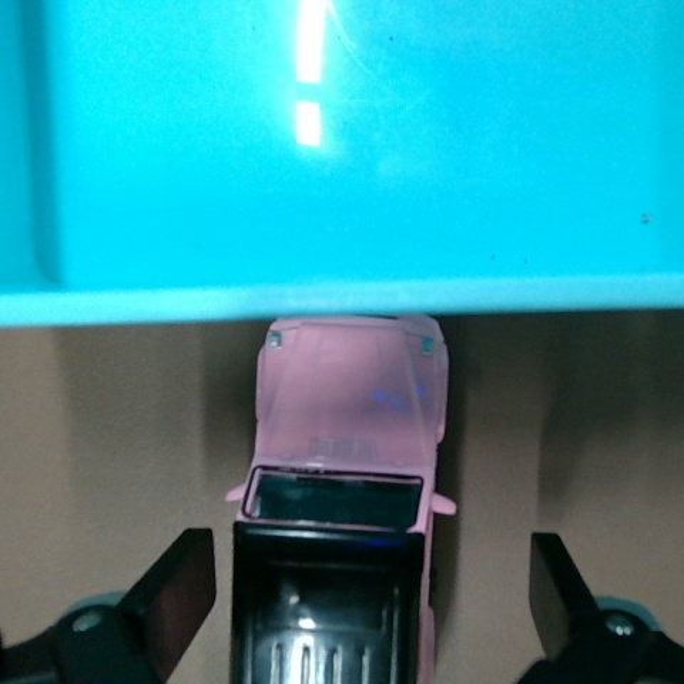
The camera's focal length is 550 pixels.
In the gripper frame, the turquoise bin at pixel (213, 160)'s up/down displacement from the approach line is 11.5 cm up.
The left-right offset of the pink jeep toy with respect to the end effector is 0.8 cm left.
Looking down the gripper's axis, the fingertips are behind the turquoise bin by 1.8 cm.
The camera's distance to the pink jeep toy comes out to 12.5 cm.
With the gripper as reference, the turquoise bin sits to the left.
